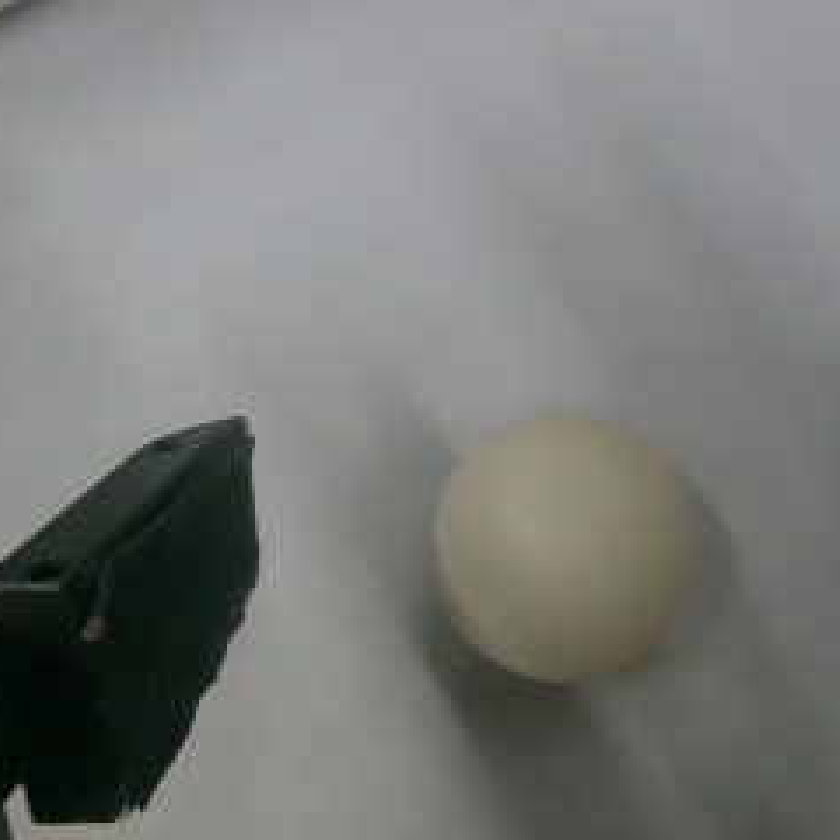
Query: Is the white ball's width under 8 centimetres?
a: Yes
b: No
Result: a
